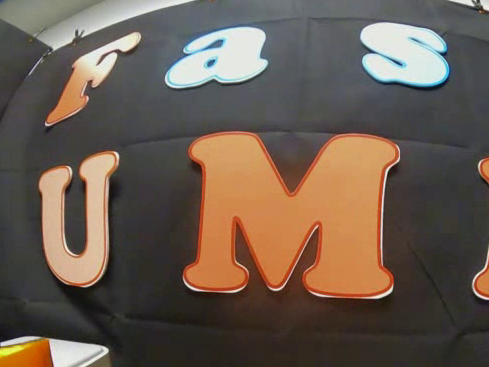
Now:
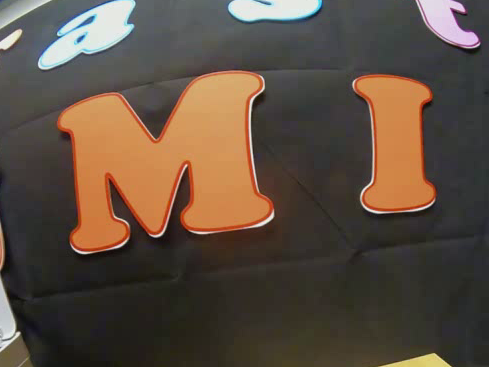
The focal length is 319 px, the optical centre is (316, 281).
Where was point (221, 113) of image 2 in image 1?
[357, 179]
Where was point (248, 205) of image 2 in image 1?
[370, 276]
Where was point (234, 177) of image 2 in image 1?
[362, 246]
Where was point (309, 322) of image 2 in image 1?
out of view
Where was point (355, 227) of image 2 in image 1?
[462, 310]
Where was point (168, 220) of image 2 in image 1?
[289, 276]
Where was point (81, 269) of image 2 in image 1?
[187, 303]
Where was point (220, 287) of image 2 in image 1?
[324, 348]
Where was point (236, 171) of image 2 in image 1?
[364, 241]
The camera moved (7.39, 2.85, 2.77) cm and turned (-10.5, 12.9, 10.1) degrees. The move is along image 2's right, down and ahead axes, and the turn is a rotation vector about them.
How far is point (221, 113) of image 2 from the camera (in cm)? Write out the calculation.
Match in image 1: (357, 179)
Lens distortion: too large to triangulate
Estimated depth ≈ 47.1 cm
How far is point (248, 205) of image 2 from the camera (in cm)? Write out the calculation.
Match in image 1: (370, 276)
Lens distortion: too large to triangulate
Estimated depth ≈ 53.4 cm
